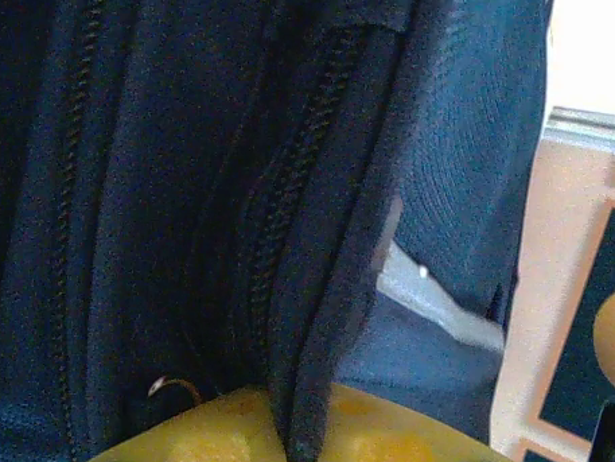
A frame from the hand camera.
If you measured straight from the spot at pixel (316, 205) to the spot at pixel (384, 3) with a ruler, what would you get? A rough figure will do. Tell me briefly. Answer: About 26 mm.
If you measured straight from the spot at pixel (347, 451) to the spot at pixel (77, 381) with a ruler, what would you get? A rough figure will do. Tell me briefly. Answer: About 47 mm.
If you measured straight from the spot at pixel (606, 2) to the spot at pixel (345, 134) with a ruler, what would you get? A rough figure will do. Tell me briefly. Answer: About 599 mm.
